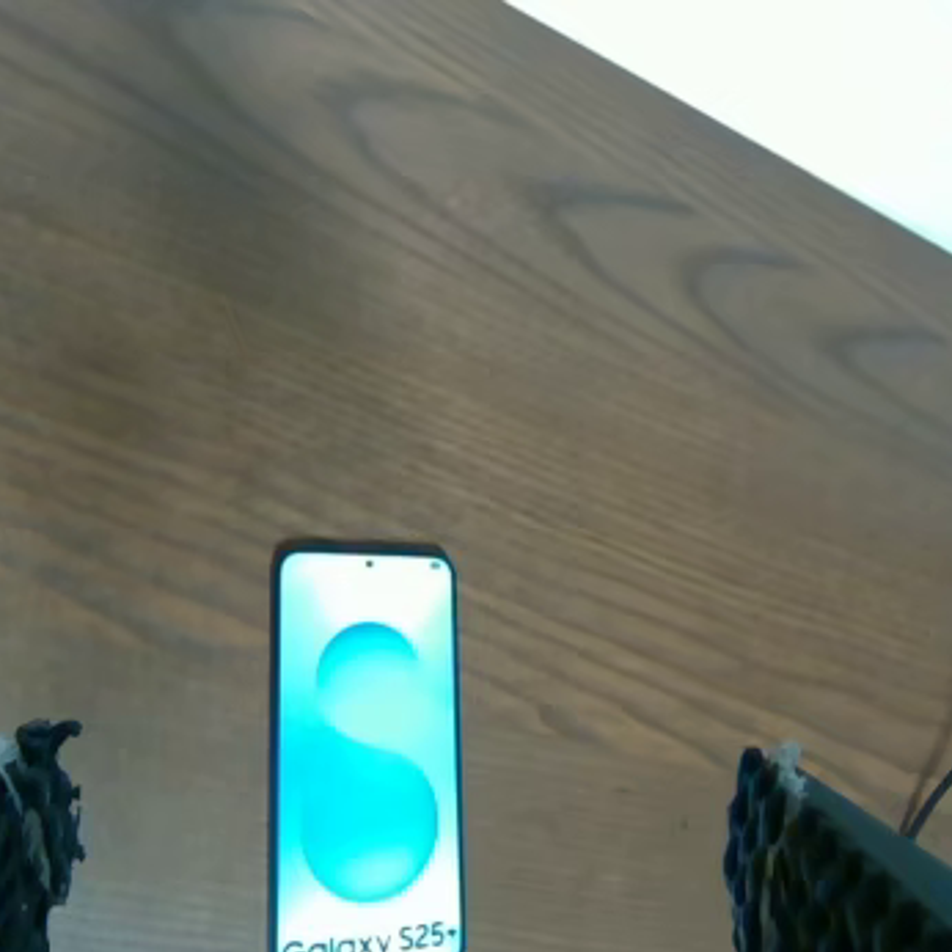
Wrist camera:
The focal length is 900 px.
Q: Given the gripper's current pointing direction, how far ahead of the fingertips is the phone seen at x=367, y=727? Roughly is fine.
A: About 19 centimetres, forward only.
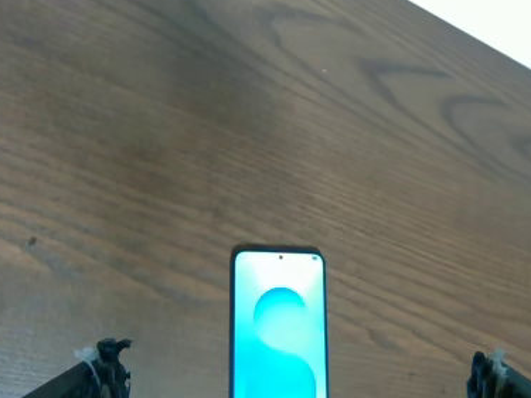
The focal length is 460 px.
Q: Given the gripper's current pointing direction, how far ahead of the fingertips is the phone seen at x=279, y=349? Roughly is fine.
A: About 19 centimetres, forward only.
